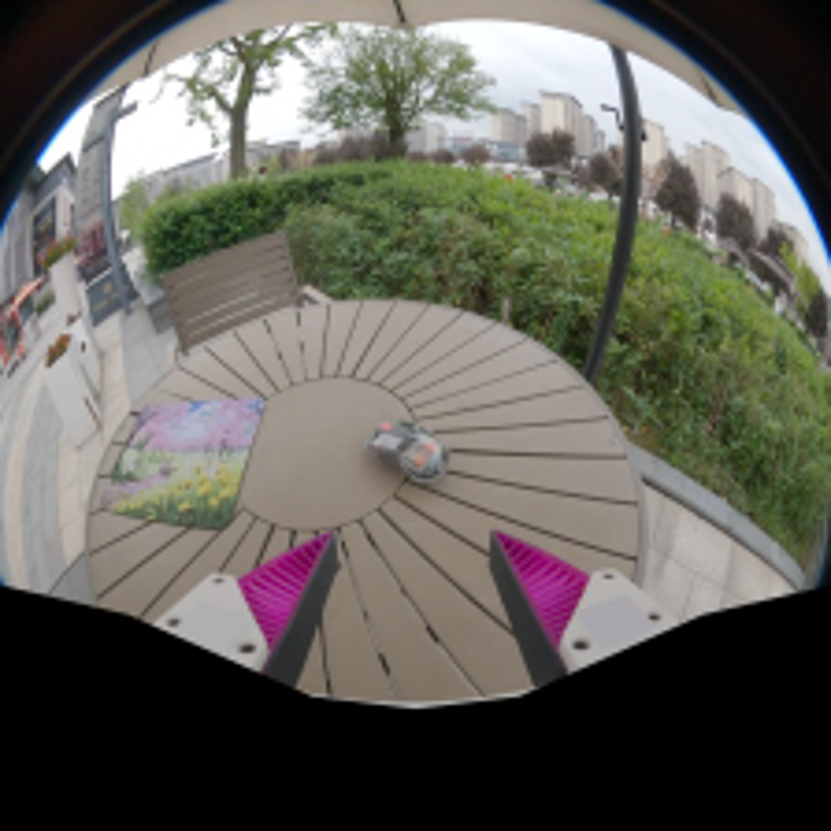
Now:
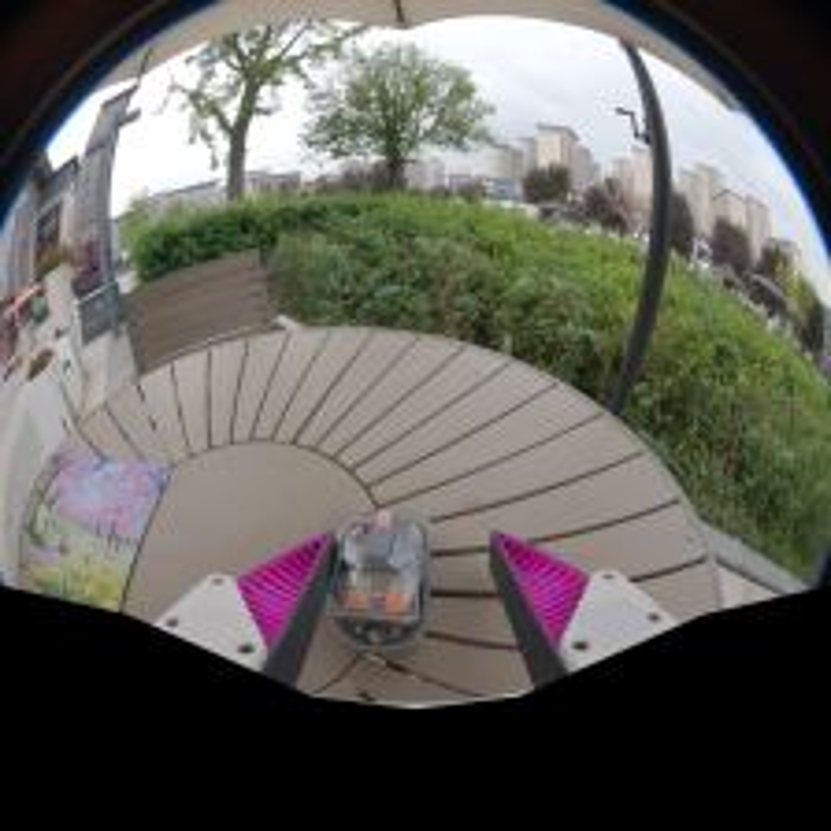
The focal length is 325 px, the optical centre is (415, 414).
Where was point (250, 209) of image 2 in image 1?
[257, 184]
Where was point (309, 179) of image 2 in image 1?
[309, 147]
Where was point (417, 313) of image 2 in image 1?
[423, 279]
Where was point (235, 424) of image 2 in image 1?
[307, 368]
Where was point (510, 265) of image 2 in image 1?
[509, 235]
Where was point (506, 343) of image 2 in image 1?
[505, 305]
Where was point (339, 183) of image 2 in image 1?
[339, 149]
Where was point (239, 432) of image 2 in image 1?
[311, 373]
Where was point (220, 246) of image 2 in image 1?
[230, 221]
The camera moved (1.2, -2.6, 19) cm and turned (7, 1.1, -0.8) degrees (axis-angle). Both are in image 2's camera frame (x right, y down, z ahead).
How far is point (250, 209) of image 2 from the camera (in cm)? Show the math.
Same point in image 1: (257, 184)
Lens distortion: too large to triangulate
Depth ≈ 262.6 cm
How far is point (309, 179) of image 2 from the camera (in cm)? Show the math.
Same point in image 1: (309, 147)
Lens distortion: too large to triangulate
Depth ≈ 411.1 cm
